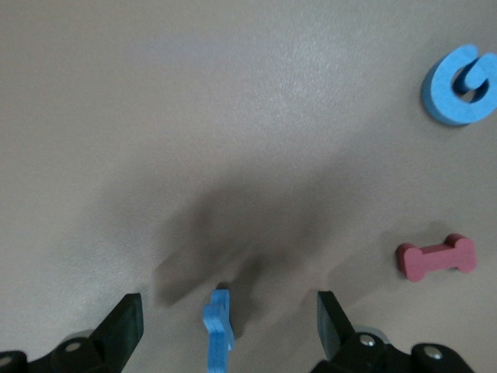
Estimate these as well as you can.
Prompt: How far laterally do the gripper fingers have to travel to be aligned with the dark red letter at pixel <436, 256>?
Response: right: 0.098 m

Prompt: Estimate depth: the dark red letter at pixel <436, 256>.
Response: around 0.139 m

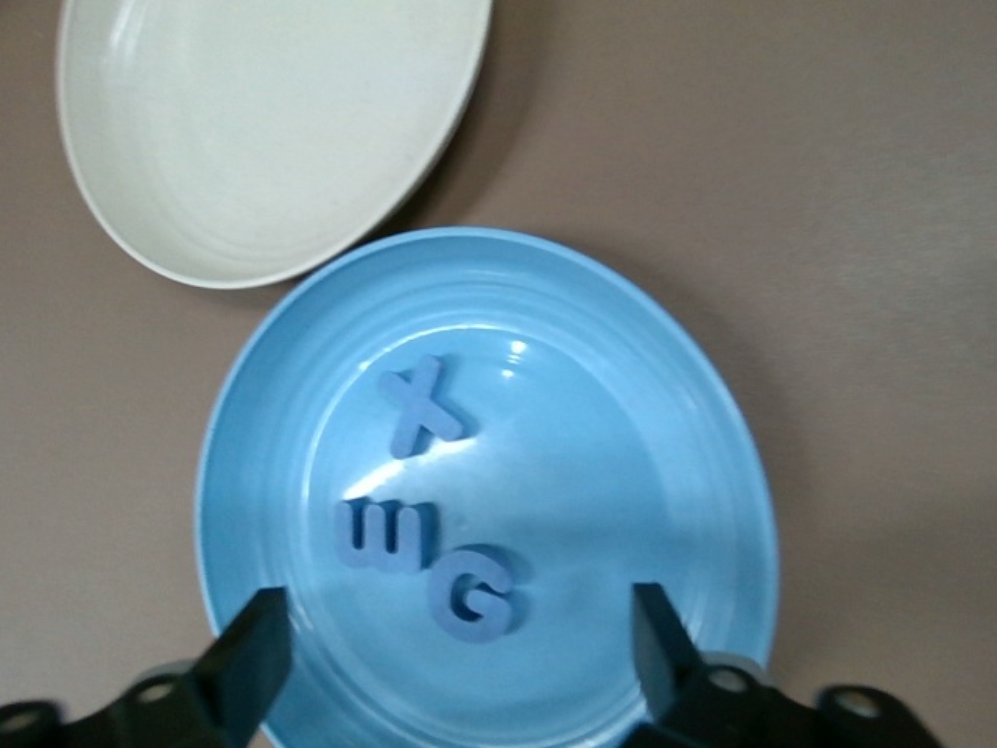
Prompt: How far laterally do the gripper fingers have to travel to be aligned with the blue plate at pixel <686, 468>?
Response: right: 0.065 m

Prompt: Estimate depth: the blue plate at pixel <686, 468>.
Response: around 0.178 m

